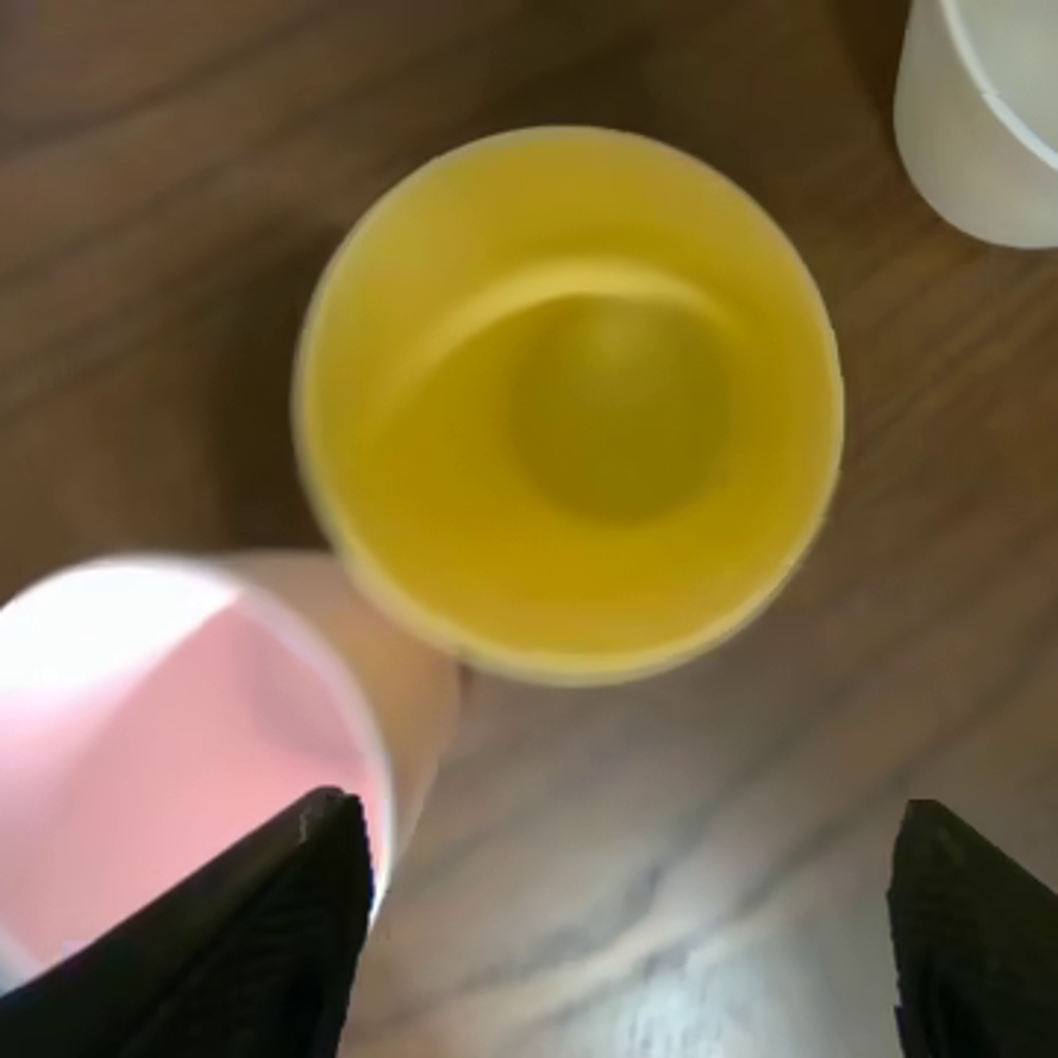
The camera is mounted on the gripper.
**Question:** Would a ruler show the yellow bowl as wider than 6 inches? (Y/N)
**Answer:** N

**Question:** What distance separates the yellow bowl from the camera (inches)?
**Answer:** 8.4 inches

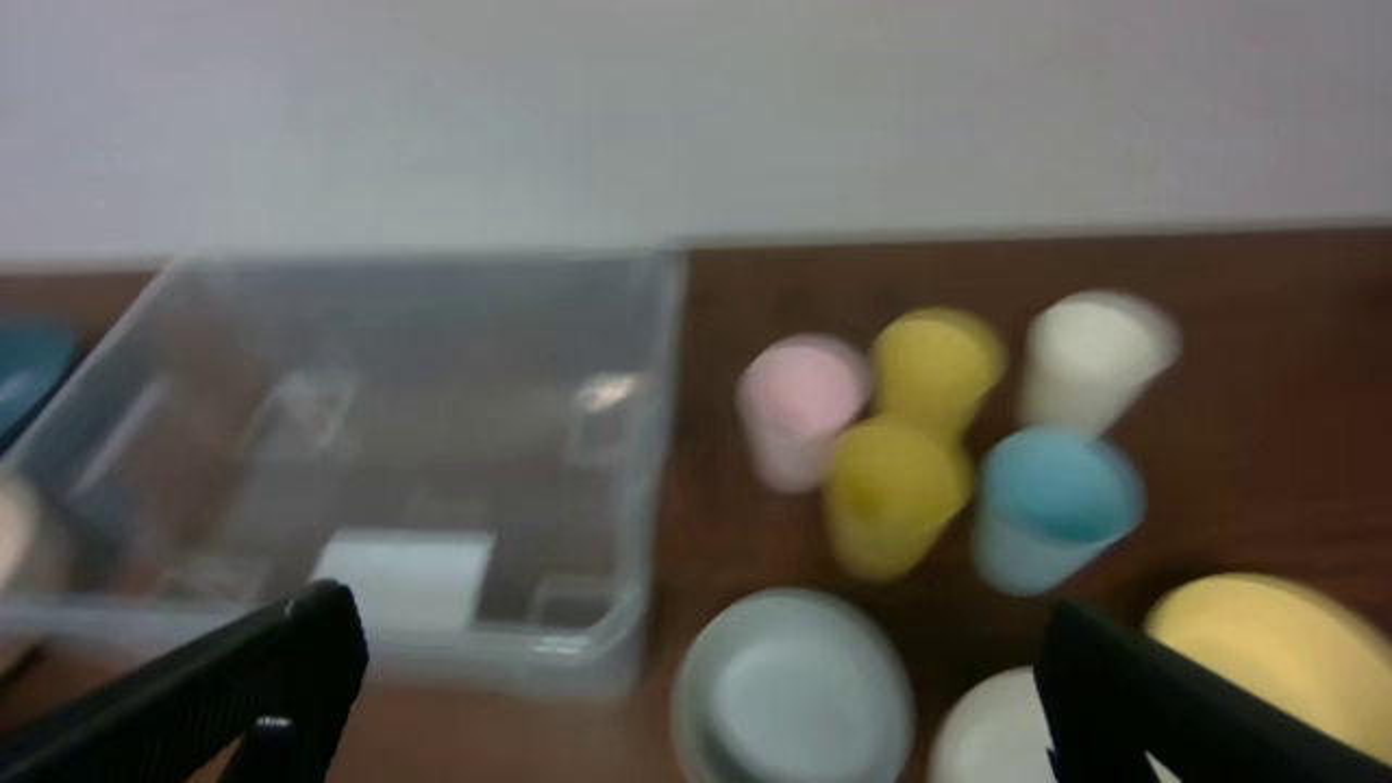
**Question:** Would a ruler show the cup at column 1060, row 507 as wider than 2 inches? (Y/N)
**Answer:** Y

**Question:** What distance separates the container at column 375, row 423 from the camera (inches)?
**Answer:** 22.3 inches

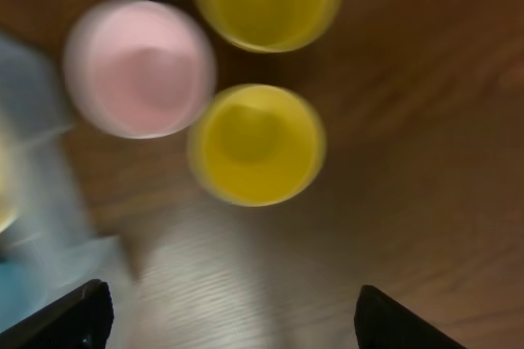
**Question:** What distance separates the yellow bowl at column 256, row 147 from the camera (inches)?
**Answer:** 11.2 inches

